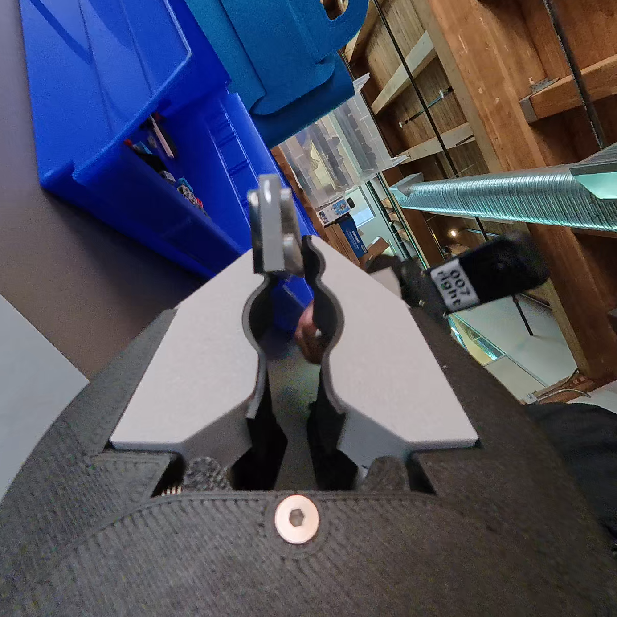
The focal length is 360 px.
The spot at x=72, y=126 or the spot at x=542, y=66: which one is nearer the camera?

The spot at x=72, y=126

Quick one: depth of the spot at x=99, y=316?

17.1 cm

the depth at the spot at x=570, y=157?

347.5 cm

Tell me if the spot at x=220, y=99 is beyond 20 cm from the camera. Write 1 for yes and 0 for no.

1

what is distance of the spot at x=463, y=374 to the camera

8.0 cm

